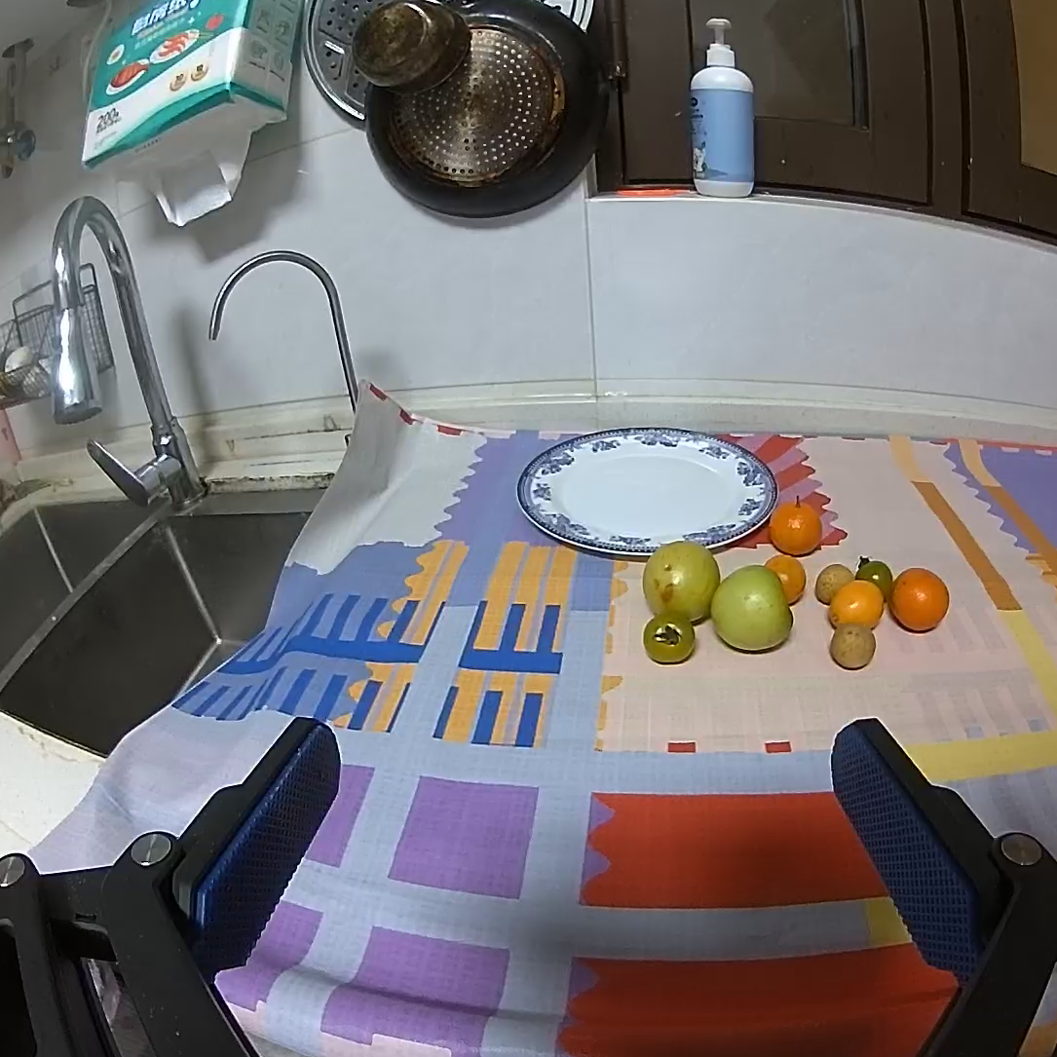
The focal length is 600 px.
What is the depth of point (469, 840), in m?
0.25
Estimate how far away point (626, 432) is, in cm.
59.0
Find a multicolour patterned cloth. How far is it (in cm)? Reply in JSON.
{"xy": [584, 878], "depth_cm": 23.4}
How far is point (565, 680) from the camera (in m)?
0.34
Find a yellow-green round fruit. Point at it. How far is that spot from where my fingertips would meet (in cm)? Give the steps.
Where the fingertips would meet: at (584, 708), depth ≈ 13.1 cm
Yellow-green round fruit: at (681, 574), depth ≈ 34.8 cm
Ahead = object depth - fingertip depth = 34.8 - 13.1 = 21.7 cm
Right of the fingertips ≈ 5.7 cm
Down from the fingertips ≈ -2.2 cm
Total distance = sqrt(ahead^2 + right^2 + down^2) = sqrt(21.7^2 + 5.7^2 + (-2.2)^2) = 22.5 cm
